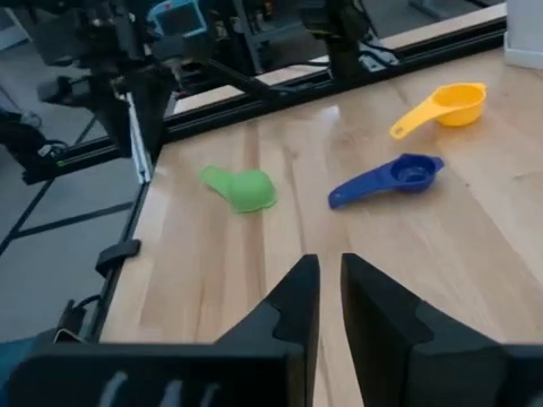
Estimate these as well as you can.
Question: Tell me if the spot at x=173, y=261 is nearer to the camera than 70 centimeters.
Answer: Yes

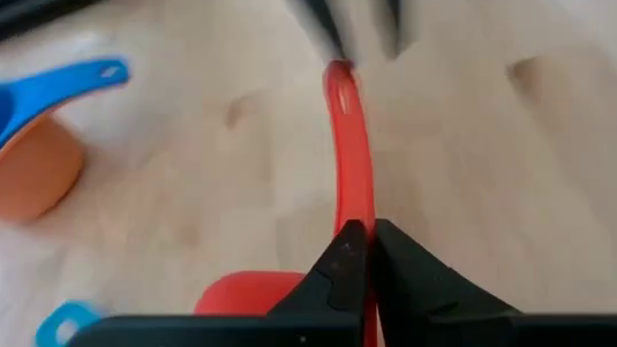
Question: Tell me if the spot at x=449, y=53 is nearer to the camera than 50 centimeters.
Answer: Yes

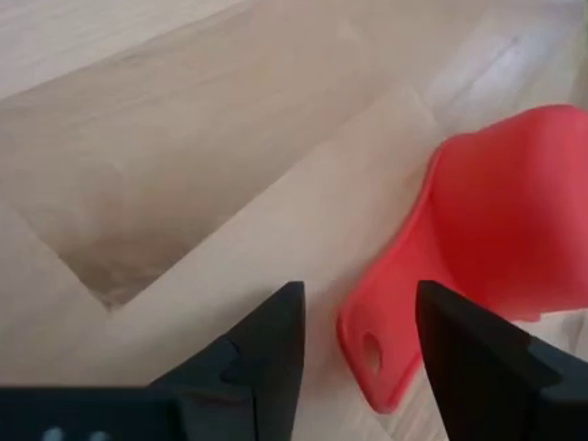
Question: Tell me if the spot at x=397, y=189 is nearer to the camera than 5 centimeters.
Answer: No

